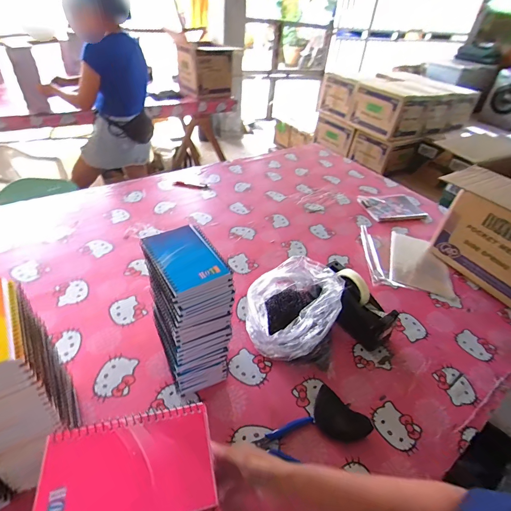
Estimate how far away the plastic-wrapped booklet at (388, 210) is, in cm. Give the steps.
Opposite edges: (357, 198), (427, 216)
Real size ≈ 28.2 cm
Size in the image = √((427 - 357)² + (216 - 198)²) = 72 px
Focal length ≈ 310 px
Distance = focal length · real size / size in the image = 310 · 28.2 / 72 = 121.4 cm
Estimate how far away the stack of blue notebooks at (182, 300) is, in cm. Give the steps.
Opposite edges: (181, 226), (210, 387)
Real size ≈ 28.6 cm
Size in the image = √((210 - 181)² + (387 - 226)²) = 164 px
Distance = focal length · real size / size in the image = 310 · 28.6 / 164 = 54.1 cm
